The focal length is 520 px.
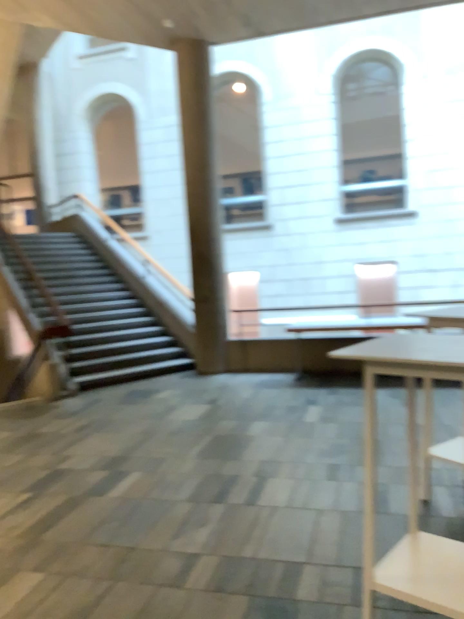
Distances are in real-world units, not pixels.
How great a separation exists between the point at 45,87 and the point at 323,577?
338 cm

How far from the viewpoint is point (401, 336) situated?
2.03 metres

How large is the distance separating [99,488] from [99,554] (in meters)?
0.91

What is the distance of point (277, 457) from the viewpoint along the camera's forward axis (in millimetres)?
4109

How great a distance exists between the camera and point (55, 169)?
3.31m

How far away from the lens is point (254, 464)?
399 centimetres

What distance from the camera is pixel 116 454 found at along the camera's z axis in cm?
440

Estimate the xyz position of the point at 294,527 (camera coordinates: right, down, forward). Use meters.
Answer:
(0.36, 1.26, 3.00)

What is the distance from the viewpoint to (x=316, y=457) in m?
4.07

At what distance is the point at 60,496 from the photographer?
12.0 feet

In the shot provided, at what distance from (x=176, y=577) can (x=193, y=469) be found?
1386 mm

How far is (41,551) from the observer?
2926 mm

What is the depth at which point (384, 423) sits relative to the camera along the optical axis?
15.0 feet

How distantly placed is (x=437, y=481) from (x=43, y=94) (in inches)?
140

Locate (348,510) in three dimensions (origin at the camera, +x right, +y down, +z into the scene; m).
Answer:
(0.70, 1.23, 3.17)

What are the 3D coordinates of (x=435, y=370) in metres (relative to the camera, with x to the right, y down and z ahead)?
(0.69, 0.21, 1.79)

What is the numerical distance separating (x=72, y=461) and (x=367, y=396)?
311 centimetres
